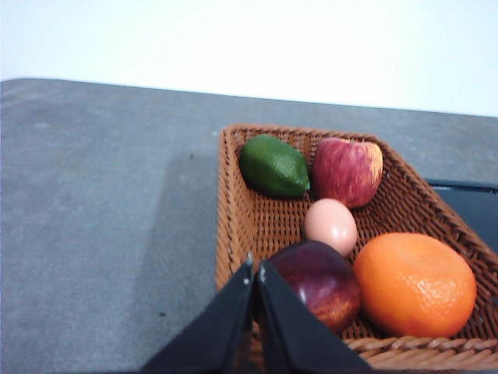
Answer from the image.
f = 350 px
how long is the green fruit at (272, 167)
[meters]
approximately 0.081 m
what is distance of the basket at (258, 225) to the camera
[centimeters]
approximately 33.9 cm
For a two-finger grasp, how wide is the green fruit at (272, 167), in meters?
approximately 0.056 m
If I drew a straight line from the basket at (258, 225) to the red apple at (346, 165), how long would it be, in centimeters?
approximately 10.2 cm
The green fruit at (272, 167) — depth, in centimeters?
approximately 35.2 cm
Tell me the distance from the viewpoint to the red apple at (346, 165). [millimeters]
approximately 339 mm
